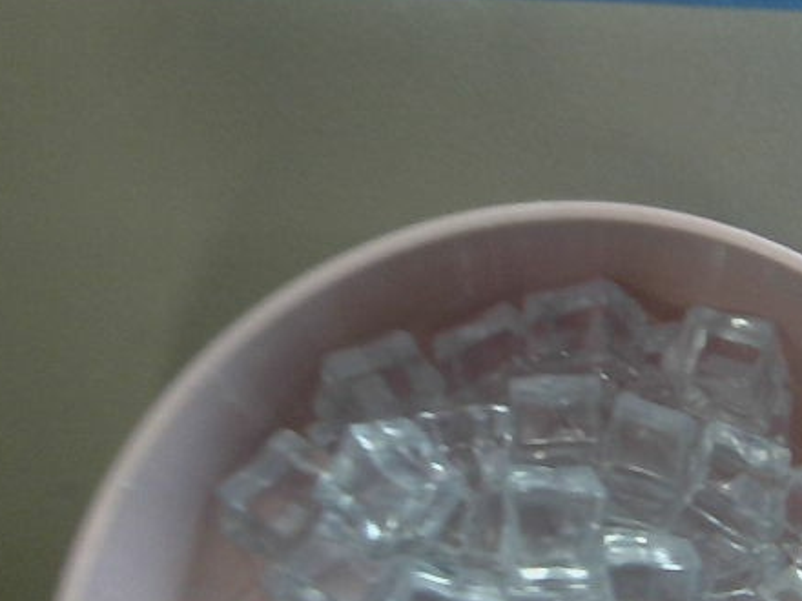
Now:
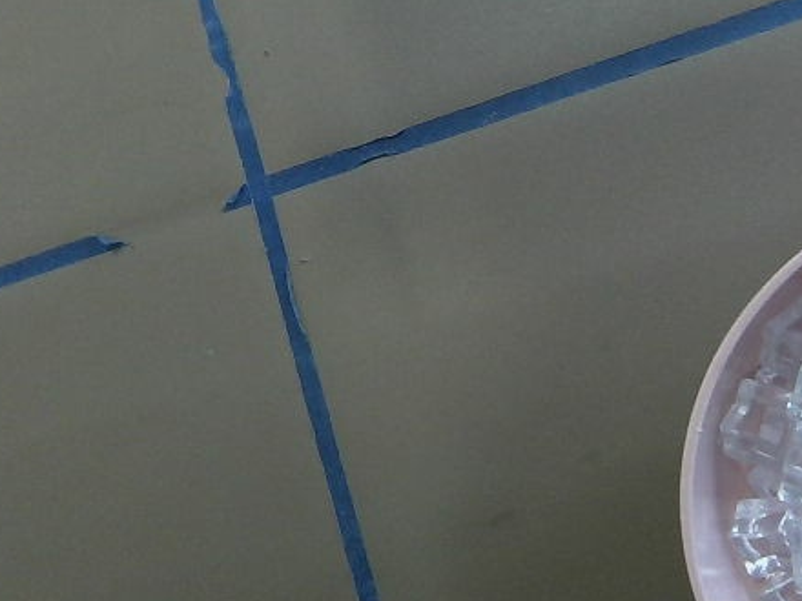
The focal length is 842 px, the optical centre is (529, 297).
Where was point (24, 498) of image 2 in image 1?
out of view
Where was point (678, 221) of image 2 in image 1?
[294, 199]
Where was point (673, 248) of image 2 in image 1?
[275, 233]
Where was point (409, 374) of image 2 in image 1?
out of view
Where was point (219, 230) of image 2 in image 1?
out of view
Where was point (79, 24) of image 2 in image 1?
out of view
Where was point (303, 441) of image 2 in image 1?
out of view
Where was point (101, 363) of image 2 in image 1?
out of view
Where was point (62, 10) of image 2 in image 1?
out of view
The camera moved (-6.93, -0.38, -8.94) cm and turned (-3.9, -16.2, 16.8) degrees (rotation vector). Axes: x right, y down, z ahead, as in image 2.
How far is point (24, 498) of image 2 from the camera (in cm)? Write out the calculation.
In image 1: out of view, so can't triangulate
Depth ≈ 41.5 cm
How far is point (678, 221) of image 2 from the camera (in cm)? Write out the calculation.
In image 1: (294, 199)
Lens distortion: small
With the camera's turn undone = (294, 199) rotated by (3.9, 16.2, -16.8) degrees = (508, 182)
Disparity in x = 508 - 678 = -170 px
Pixels from centre = 508 - 529 = -21 px
Depth = (focal length · move right - pixels from centre · move ahead) / disparity = (842 · (-6.93) - (-21) · (-8.94)) / (-170) = (-5835.06 - 187.74) / (-170) = -6022.8 / (-170) = 35.4 cm
